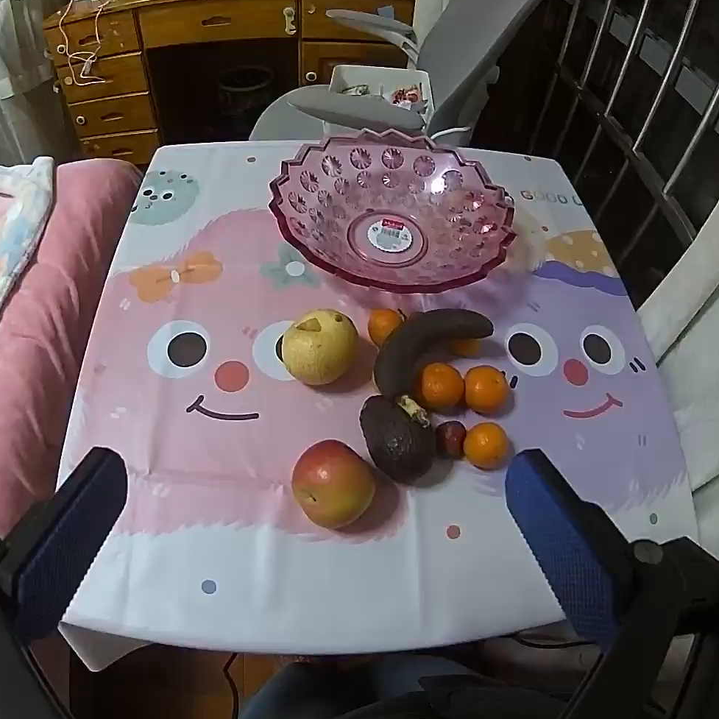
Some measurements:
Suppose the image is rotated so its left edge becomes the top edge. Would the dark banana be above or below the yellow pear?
below
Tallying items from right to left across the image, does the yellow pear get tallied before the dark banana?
no
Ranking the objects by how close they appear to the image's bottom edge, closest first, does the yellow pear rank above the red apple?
no
